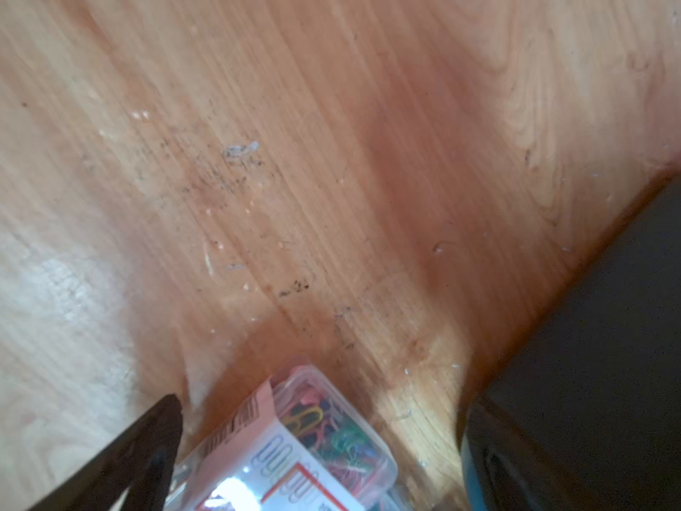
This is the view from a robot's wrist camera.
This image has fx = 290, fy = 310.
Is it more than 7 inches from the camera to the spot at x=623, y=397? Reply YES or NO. NO.
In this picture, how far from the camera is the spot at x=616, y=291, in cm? It's 12.7 centimeters away.
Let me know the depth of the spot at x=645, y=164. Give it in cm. Looks like 15.9 centimeters.
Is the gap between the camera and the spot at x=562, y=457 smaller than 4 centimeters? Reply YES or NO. NO.
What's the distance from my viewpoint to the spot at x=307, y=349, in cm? 11.2 centimeters or so.
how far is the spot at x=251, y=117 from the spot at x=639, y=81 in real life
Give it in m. My estimate is 0.190 meters.
